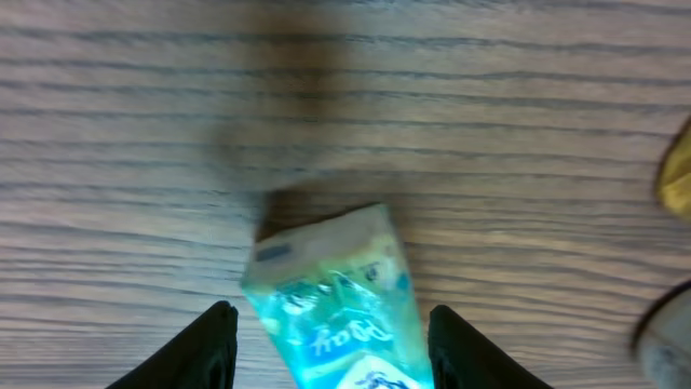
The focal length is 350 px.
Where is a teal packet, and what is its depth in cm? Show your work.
Location: (327, 285)
Opposite edges: (269, 334), (413, 294)
Size in pixels = sqrt((413 - 269)**2 + (334 - 294)**2) = 149 px
Actual size ~ 4.6 cm
Distance from the camera = focal length * actual size / size in pixels = 350 * 4.6 / 149 = 10.8 cm
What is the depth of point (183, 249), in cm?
12.5
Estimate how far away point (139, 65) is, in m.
0.100
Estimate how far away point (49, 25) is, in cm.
9.4
